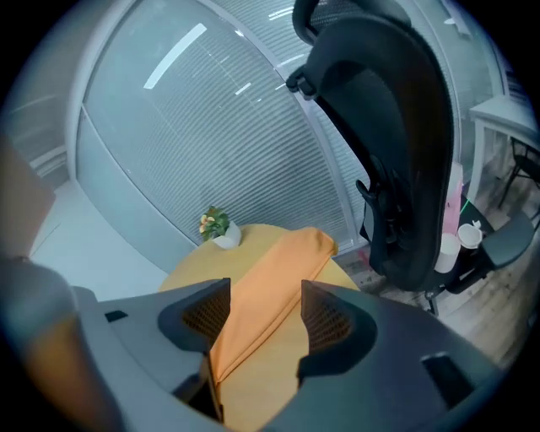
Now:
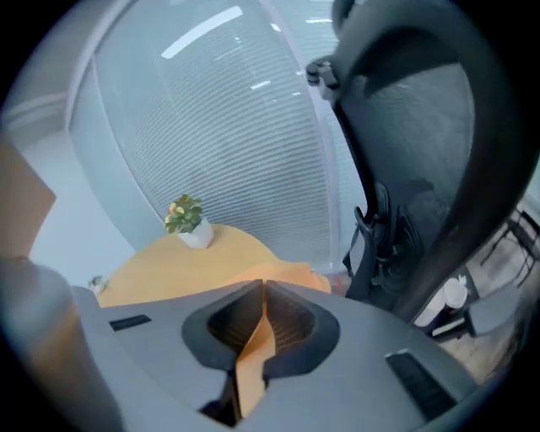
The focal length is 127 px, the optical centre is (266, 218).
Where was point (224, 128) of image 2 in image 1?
[223, 139]
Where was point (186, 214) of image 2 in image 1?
[217, 221]
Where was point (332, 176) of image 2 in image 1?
[331, 158]
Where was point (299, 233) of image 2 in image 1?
[313, 217]
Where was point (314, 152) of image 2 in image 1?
[309, 140]
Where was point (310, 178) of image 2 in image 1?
[312, 164]
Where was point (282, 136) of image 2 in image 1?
[276, 133]
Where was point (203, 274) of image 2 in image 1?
[241, 266]
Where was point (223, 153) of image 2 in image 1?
[227, 162]
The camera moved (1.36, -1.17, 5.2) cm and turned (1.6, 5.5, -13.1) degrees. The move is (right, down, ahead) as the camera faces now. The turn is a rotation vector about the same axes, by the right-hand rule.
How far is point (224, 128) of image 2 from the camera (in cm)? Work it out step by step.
Match in image 1: (223, 139)
Lens distortion: too large to triangulate
Estimated depth ≈ 45.1 cm
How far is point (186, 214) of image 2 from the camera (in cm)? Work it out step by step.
Match in image 1: (217, 221)
Lens distortion: too large to triangulate
Estimated depth ≈ 27.9 cm
